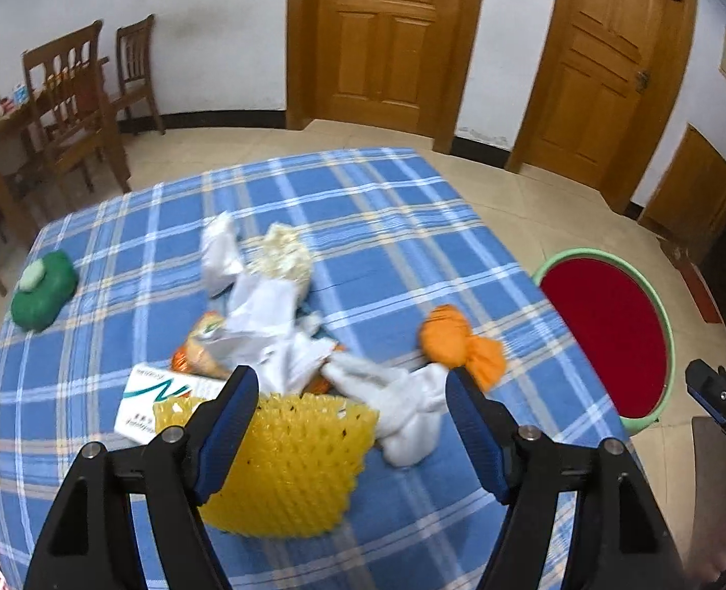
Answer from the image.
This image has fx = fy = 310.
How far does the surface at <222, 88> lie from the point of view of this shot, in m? 1.504 m.
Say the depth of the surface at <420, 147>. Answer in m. I'd say 1.668 m.
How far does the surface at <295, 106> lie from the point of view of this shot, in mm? Depth: 1576 mm.
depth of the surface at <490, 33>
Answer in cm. It's about 104.6 cm away.
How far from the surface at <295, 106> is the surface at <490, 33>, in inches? About 46.2 in, straight-line.
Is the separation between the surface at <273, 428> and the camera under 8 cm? No
